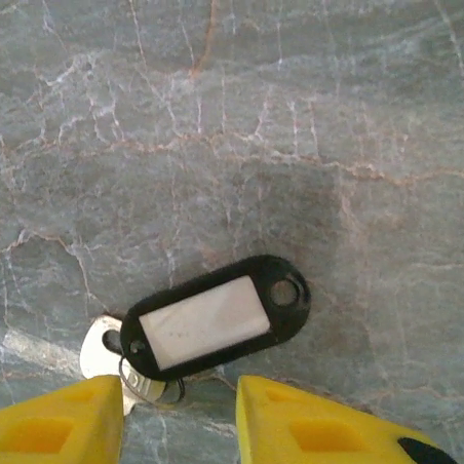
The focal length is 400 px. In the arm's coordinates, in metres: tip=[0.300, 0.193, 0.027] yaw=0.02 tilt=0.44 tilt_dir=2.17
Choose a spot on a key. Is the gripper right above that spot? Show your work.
Key: at (99, 352)
Spot straight below the gripper: (188, 381)
Offset right in the image ≈ -0.025 m
Offset up in the image ≈ 0.004 m
Image right, in the arm's axes = (cos(yaw), sin(yaw)) = (cos(0.02), sin(0.02)) = (1.000, 0.020)
Image up, in the arm's axes = (-sin(yaw), cos(yaw)) = (-0.020, 1.000)
Move = offset right × image right + offset up × image up = -0.025 × (1.000, 0.020) + 0.004 × (-0.020, 1.000) = (-0.025, 0.004) m
Goal = tip + move = (0.300, 0.193) + (-0.025, 0.004) = (0.275, 0.197) m
Length of the move = √((-0.025)² + 0.004²) = 0.025 m
Lined up (within 0.02 m)? 0.025 ≥ 0.02, so no
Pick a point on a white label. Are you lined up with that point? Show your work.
White label: at (208, 320)
Spot straight below the gripper: (188, 381)
Offset right in the image ≈ 0.005 m
Offset up in the image ≈ 0.016 m
Image right, in the arm's axes = (cos(yaw), sin(yaw)) = (cos(0.02), sin(0.02)) = (1.000, 0.020)
Image up, in the arm's axes = (-sin(yaw), cos(yaw)) = (-0.020, 1.000)
Move = offset right × image right + offset up × image up = 0.005 × (1.000, 0.020) + 0.016 × (-0.020, 1.000) = (0.005, 0.016) m
Goal = tip + move = (0.300, 0.193) + (0.005, 0.016) = (0.305, 0.209) m
Length of the move = √(0.005² + 0.016²) = 0.017 m
Lined up (within 0.02 m)? 0.017 < 0.02, so yes
